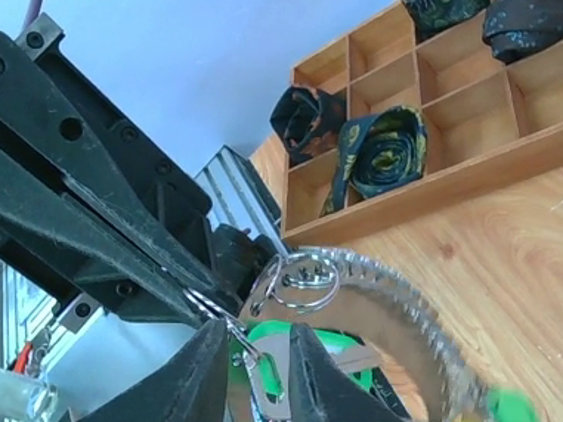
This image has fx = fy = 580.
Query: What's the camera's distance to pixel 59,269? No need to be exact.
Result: 0.21 meters.
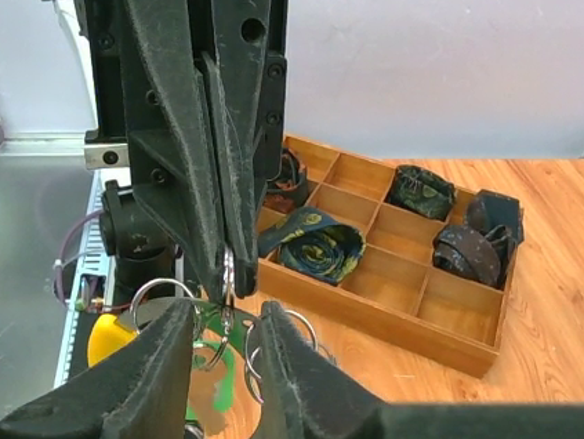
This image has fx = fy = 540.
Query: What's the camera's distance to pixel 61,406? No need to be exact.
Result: 0.07 meters.
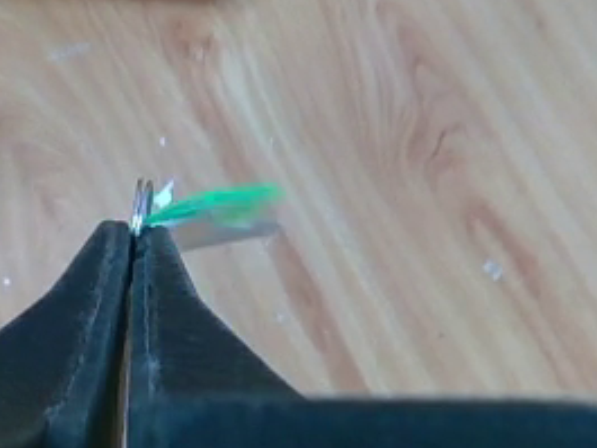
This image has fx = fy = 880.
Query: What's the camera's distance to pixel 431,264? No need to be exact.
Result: 0.43 meters.
